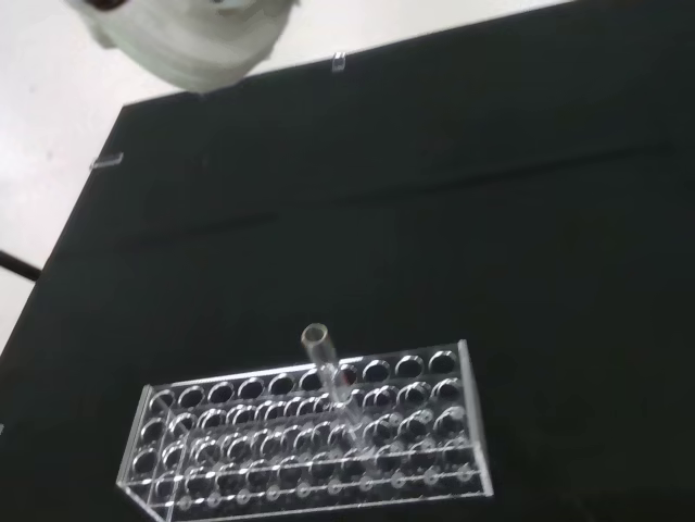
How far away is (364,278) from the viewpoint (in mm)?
631

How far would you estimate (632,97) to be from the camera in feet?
2.368

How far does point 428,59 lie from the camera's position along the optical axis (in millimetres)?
886

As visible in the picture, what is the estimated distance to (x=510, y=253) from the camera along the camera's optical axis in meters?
0.607

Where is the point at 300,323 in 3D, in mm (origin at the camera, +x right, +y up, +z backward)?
(-47, -57, -609)

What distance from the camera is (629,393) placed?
48.4 cm

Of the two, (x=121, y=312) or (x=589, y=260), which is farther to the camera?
(x=121, y=312)

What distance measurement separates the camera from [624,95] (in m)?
0.728

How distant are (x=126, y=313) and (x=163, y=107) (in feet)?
1.343

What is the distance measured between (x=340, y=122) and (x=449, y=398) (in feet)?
1.559

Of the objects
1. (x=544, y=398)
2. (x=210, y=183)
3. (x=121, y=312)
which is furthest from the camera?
(x=210, y=183)

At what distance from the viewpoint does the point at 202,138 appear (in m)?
0.886

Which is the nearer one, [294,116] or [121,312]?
[121,312]

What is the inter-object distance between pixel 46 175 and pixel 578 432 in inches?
28.57

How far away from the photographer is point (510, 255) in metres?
0.606

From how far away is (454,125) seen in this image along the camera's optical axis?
30.16 inches

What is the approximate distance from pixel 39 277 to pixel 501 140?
539mm

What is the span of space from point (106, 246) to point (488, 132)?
45.3 centimetres

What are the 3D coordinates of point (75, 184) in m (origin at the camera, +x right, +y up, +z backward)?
(-0.369, 0.104, -0.896)

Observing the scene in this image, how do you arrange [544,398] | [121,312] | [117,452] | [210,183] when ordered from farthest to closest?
1. [210,183]
2. [121,312]
3. [117,452]
4. [544,398]

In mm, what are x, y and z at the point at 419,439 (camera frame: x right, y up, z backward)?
(46, -120, -448)

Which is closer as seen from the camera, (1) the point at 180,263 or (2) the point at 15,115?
(1) the point at 180,263

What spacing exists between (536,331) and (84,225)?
1.820 feet
